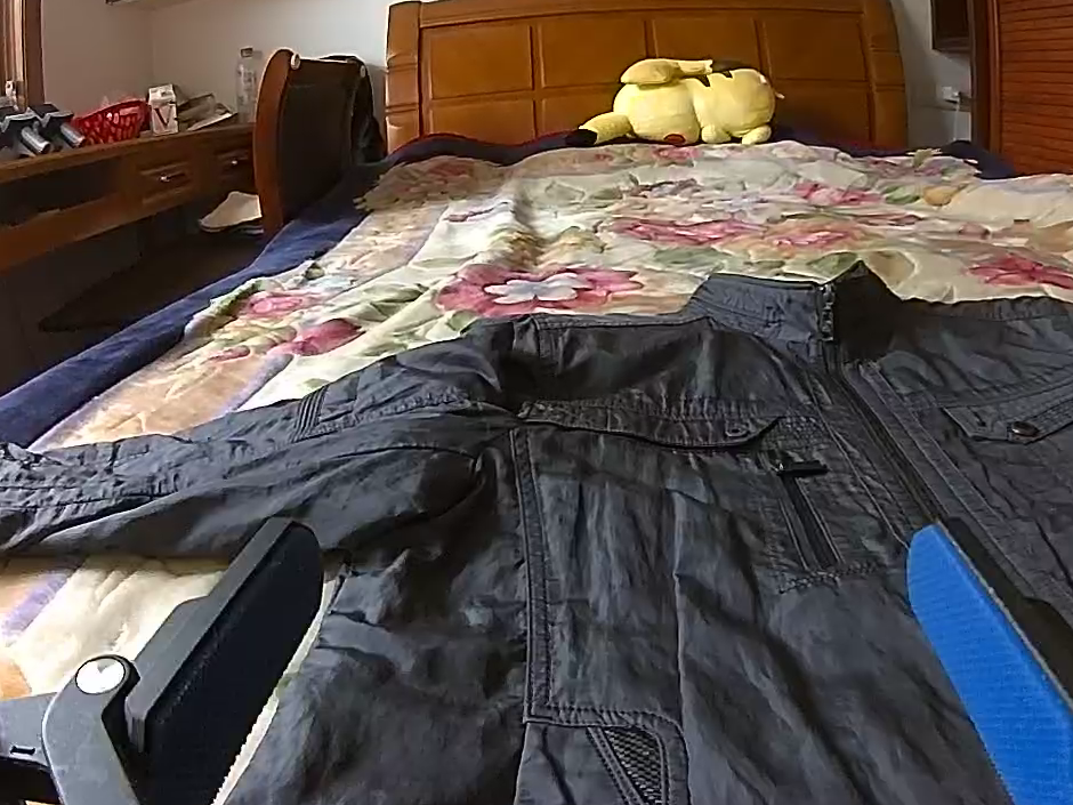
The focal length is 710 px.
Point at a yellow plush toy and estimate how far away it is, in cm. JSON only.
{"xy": [677, 102], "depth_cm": 160.3}
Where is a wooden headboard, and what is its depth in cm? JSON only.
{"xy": [493, 66], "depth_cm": 179.3}
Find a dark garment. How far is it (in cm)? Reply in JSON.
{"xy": [620, 545], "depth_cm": 29.9}
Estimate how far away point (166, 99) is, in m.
1.49
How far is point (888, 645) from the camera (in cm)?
22.2
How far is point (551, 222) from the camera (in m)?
1.10
